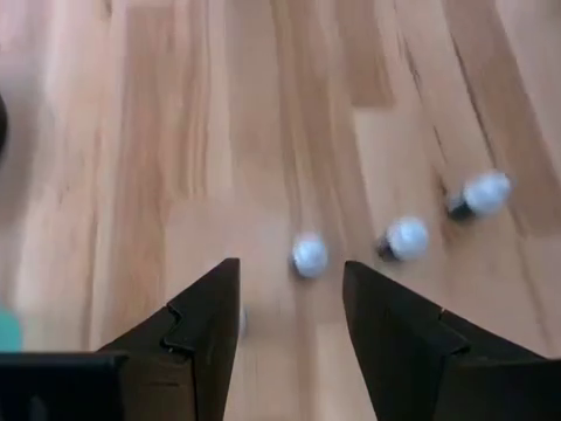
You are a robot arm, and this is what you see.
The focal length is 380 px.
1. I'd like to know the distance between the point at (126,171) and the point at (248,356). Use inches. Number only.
5.5
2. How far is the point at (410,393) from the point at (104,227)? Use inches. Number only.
8.3
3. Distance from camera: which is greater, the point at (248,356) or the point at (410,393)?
point at (248,356)
